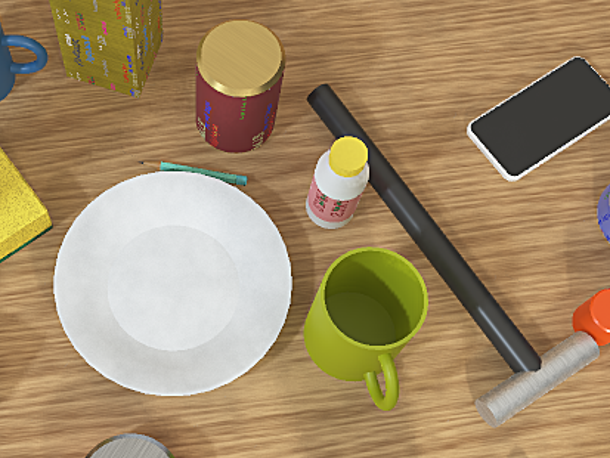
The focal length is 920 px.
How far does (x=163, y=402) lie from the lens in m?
0.757

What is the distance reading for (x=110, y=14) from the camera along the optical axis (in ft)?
2.447

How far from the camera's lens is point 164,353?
76.7cm

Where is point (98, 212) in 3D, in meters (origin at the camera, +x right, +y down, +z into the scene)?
(-0.180, -0.015, 0.791)

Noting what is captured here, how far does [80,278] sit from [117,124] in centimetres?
15.9

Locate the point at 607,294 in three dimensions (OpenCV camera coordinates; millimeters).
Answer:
(250, 55, 796)

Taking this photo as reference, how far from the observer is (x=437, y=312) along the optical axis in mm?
816

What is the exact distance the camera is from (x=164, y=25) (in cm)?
89.4

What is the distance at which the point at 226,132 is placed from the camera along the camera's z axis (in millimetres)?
811

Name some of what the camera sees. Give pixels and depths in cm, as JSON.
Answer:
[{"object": "phone", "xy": [544, 118], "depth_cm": 89.2}, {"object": "cylinder", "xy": [606, 315], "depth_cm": 78.8}]

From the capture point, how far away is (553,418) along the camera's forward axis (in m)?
0.792

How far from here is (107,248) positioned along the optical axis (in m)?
0.793
